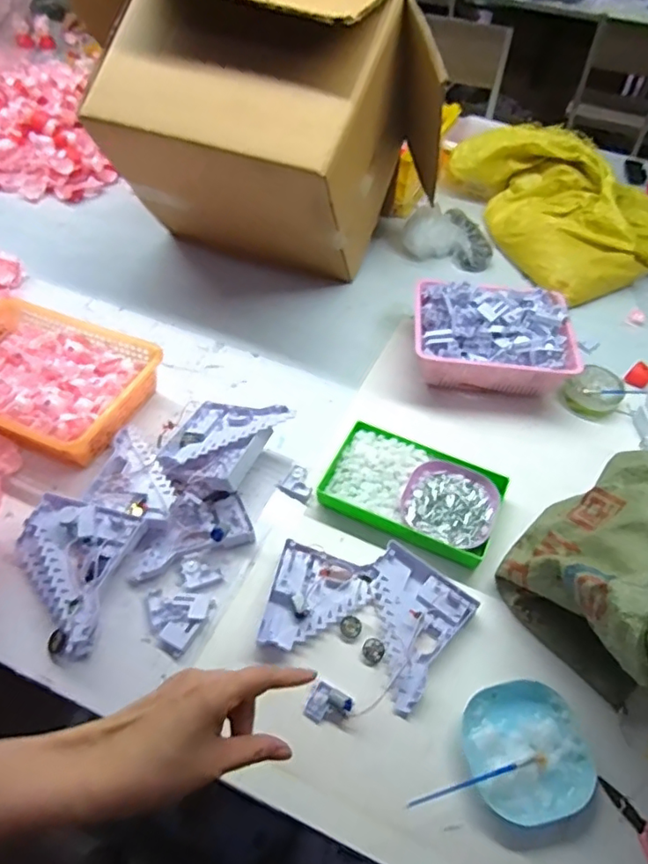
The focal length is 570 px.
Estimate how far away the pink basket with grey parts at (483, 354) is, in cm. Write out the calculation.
Edge pixels: (414, 333), (578, 348)
Actual span: about 28.3 cm
Span in pixels = sqrt((578 - 414)^2 + (348 - 333)^2) = 165 px
Distance = focal length * actual span / span in pixels = 570 * 28.3 / 165 = 97.8 cm
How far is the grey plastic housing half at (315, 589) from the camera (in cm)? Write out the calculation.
Edge pixels: (317, 550), (286, 652)
Actual span: about 13.2 cm
Span in pixels = sqrt((317 - 286)^2 + (652 - 550)^2) = 107 px
Distance = focal length * actual span / span in pixels = 570 * 13.2 / 107 = 70.3 cm
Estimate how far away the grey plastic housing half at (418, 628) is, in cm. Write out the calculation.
Edge pixels: (470, 594), (394, 712)
Actual span: about 17.0 cm
Span in pixels = sqrt((470 - 394)^2 + (712 - 594)^2) = 140 px
Distance = focal length * actual span / span in pixels = 570 * 17.0 / 140 = 69.2 cm
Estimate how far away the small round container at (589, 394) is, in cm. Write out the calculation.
Edge pixels: (561, 391), (625, 391)
Actual span: about 11.0 cm
Span in pixels = 625 - 561 = 64 px
Distance = focal length * actual span / span in pixels = 570 * 11.0 / 64 = 98.0 cm
